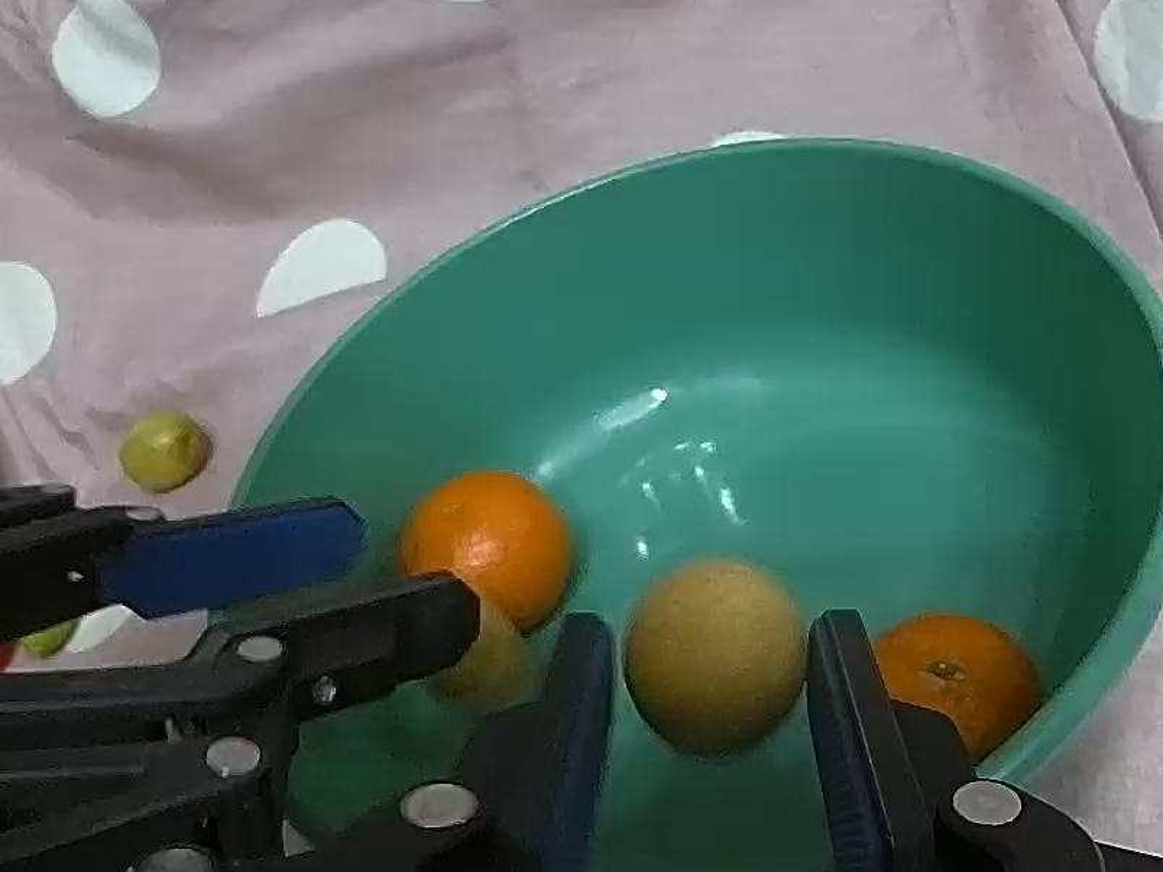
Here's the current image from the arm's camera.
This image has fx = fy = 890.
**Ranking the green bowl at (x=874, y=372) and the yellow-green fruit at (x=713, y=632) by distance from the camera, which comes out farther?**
green bowl

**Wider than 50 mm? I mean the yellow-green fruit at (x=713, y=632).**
nope

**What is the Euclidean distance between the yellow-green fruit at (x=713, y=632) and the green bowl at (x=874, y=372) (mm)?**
159

